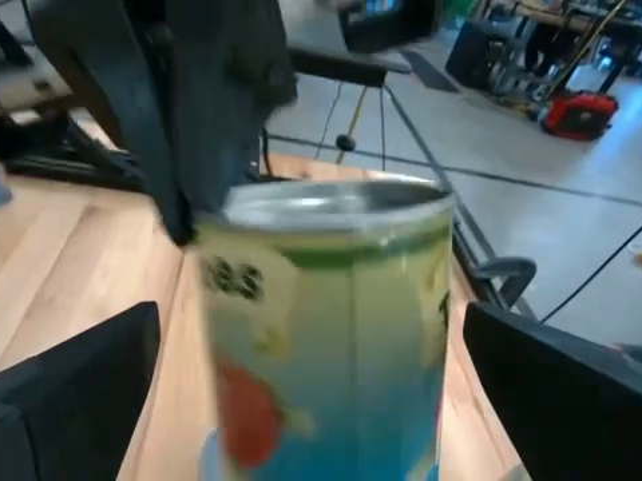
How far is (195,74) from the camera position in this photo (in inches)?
4.50

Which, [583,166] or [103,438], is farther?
[583,166]

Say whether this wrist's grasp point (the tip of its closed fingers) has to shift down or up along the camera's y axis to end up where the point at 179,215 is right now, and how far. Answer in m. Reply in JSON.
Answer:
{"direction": "up", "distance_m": 0.025}

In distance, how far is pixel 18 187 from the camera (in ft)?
1.74

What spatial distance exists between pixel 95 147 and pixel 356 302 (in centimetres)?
56.2

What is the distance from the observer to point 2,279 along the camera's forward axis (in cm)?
41.5

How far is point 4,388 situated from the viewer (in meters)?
0.06

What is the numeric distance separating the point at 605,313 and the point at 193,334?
2332 millimetres

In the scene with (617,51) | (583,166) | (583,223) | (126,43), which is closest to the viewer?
(126,43)

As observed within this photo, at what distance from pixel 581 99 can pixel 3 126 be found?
15.760 ft

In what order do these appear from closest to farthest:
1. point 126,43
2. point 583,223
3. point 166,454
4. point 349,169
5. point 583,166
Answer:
point 126,43
point 166,454
point 349,169
point 583,223
point 583,166

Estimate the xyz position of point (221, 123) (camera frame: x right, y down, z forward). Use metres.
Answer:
(-0.028, -0.033, 0.119)

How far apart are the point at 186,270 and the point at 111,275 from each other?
0.08 m

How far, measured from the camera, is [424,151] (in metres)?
3.26

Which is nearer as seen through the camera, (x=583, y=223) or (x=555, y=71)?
(x=583, y=223)

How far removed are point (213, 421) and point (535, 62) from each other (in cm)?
513.2

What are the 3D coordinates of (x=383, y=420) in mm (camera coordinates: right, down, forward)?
(14, 41, 101)

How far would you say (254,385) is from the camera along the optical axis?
0.10 metres

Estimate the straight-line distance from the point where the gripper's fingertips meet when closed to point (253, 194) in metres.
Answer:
0.04

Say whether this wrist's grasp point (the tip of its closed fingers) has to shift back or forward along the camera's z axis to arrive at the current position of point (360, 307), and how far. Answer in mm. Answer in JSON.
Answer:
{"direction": "back", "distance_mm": 19}

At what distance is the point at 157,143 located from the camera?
0.357 ft

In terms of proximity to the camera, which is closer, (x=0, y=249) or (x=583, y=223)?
(x=0, y=249)

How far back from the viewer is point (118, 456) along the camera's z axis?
81 mm

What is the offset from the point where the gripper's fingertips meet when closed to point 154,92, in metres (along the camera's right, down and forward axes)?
(-0.046, -0.060, 0.006)

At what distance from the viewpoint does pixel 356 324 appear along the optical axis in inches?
3.62

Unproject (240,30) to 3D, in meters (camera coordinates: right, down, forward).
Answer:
(-0.025, -0.064, 0.129)
